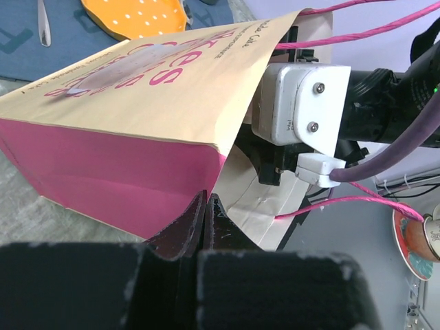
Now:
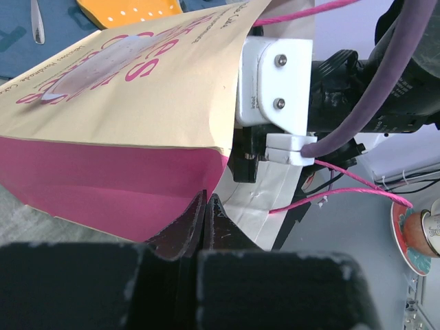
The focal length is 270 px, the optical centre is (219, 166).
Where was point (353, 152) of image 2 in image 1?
[356, 156]
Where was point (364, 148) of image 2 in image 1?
[367, 152]
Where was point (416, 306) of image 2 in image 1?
[417, 311]
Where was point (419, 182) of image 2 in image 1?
[420, 186]
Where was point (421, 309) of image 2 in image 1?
[422, 314]
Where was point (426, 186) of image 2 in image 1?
[428, 190]
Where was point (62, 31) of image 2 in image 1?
[68, 33]
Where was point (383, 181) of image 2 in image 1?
[385, 185]
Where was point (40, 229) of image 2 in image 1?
[44, 228]
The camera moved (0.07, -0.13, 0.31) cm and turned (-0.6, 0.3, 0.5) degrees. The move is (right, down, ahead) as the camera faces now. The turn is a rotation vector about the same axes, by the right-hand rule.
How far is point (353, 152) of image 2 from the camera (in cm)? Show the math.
Match in image 1: (356, 156)
Lens distortion: small
Without the rotation = (356, 156) rotated by (0.6, -0.3, -0.5) degrees = (354, 152)
Shift in x = 354 − 353 = 1 px, too small to triangulate
Depth by eye ≈ 46.8 cm
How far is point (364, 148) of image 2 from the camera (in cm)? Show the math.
Match in image 1: (367, 152)
Lens distortion: small
Without the rotation = (367, 152) rotated by (0.6, -0.3, -0.5) degrees = (365, 148)
Shift in x = 365 − 364 = 1 px, too small to triangulate
Depth by eye ≈ 45.7 cm
